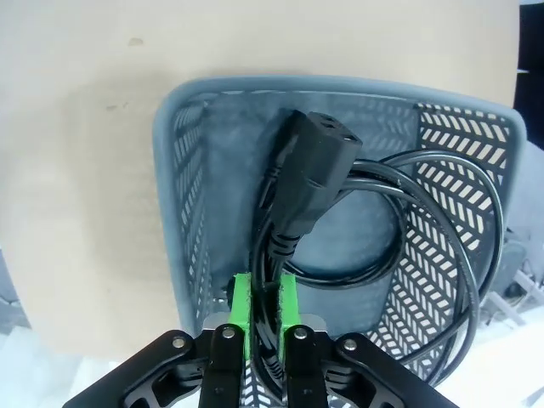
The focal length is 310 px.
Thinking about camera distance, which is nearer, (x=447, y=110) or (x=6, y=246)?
(x=447, y=110)

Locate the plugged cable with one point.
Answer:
[315,162]

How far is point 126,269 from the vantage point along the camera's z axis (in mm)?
289

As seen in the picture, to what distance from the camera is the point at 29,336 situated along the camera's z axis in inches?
47.88

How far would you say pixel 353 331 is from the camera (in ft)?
1.184

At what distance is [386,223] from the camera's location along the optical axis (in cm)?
30.4

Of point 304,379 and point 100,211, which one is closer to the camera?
point 304,379

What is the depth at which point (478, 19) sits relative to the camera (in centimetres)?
22.8

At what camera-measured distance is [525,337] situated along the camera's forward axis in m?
0.506

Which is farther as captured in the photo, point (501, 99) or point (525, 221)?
point (525, 221)

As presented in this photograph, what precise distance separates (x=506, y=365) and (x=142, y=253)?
76.9 cm

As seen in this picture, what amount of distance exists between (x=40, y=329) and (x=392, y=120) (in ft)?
1.597

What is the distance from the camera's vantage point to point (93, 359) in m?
0.336

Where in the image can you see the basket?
(179, 169)

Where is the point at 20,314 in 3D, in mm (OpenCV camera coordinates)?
(-1443, 591, 1269)

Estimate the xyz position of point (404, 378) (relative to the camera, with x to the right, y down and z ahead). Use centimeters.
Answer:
(3.9, 5.0, 7.6)

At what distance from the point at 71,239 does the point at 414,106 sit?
0.359 m

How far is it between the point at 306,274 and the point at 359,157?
0.128 meters

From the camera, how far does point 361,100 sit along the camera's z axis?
0.250 metres
